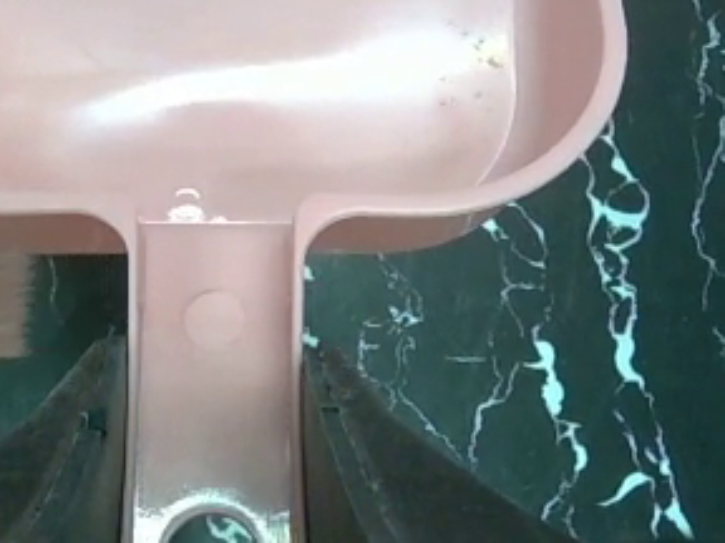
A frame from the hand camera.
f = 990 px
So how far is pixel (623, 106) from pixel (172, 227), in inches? About 12.1 in
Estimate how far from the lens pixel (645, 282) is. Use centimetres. About 41.5 cm
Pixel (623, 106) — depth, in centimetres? About 42.0 cm
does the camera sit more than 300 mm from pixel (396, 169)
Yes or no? No
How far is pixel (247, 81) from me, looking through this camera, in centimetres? About 19.1 cm
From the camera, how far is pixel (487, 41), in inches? About 7.8 in
